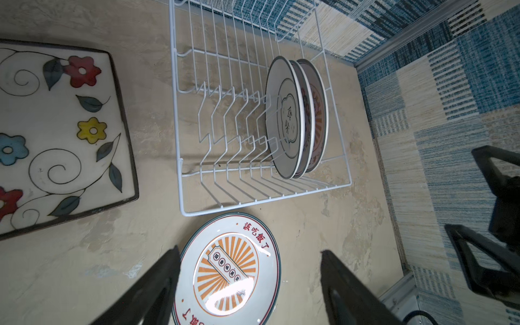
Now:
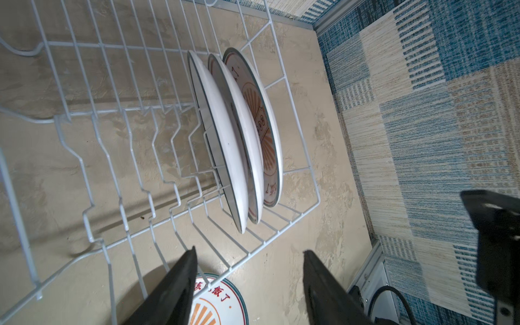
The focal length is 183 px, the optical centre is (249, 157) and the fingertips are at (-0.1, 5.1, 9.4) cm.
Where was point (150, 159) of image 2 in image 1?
[229, 129]
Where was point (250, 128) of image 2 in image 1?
[312, 107]
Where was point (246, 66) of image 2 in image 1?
[313, 70]
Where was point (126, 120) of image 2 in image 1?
[220, 101]
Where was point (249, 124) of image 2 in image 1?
[312, 104]
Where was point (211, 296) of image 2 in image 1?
[254, 239]
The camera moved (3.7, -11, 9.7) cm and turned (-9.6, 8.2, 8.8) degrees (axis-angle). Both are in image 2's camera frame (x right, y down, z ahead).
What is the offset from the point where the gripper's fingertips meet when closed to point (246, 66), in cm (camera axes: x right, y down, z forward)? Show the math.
Same point in image 1: (313, 70)
Lens distortion: small, but non-square pixels can throw off triangulation
Depth by eye ≈ 17.4 cm
Right of the camera ≈ -0.3 cm
Down from the camera ≈ -8.1 cm
From the fingertips = (right, down, depth) - fingertips = (-0.3, -8.1, 17.4) - (-0.1, 5.1, 9.4) = (-0.2, -13.2, 8.0) cm
Would closing now pinch that exact spot? no
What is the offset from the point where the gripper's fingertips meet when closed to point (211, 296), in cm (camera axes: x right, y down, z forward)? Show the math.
Same point in image 1: (254, 239)
Lens distortion: small
Corrected for the turn = (254, 239) rotated by (9.6, -8.2, -8.8) degrees = (238, 205)
Disparity in y = 205 - 296 = -91 px
Pixels from centre = 205 - 157 = 48 px
Depth = (focal length · move down - pixels from centre · move ahead) / disparity = (183 · (-11) - 48 · 9.7) / (-91) = (-2013 - 465.6) / (-91) = -2478.6 / (-91) = 27.2 cm
Right of the camera ≈ -5.8 cm
Down from the camera ≈ 19.4 cm
From the fingertips = (right, down, depth) - fingertips = (-5.8, 19.4, 27.2) - (-0.1, 5.1, 9.4) = (-5.7, 14.3, 17.8) cm
Would closing now pinch that exact spot? no
